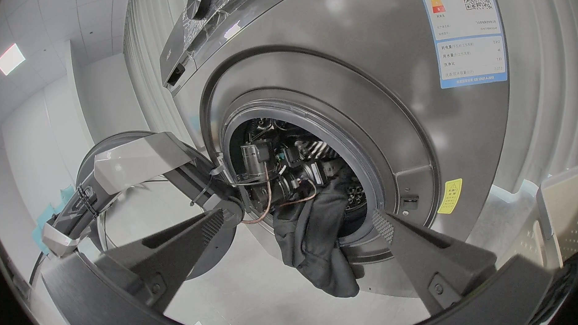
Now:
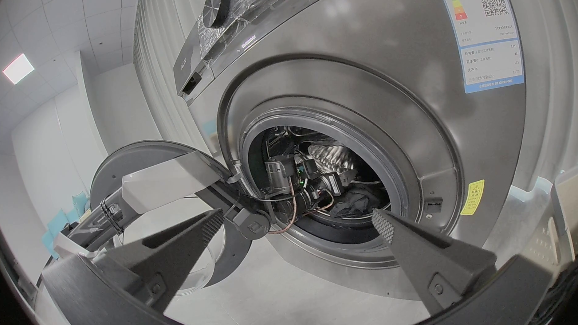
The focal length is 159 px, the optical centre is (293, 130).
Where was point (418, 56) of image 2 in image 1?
[392, 50]
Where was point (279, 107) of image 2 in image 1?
[258, 99]
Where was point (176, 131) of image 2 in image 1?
[164, 123]
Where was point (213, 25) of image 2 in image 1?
[195, 16]
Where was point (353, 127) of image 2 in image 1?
[328, 121]
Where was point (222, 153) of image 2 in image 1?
[205, 145]
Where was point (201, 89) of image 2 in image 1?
[185, 80]
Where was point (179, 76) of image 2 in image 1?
[164, 67]
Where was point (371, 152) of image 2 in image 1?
[345, 146]
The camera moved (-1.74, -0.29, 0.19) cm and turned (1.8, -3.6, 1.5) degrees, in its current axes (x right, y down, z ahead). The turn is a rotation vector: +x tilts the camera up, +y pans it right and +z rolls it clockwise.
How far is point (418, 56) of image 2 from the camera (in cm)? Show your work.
In image 1: (392, 50)
Lens distortion: too large to triangulate
Depth ≈ 10.2 cm
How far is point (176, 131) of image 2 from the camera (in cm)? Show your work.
In image 1: (164, 123)
Lens distortion: too large to triangulate
Depth ≈ 197.0 cm
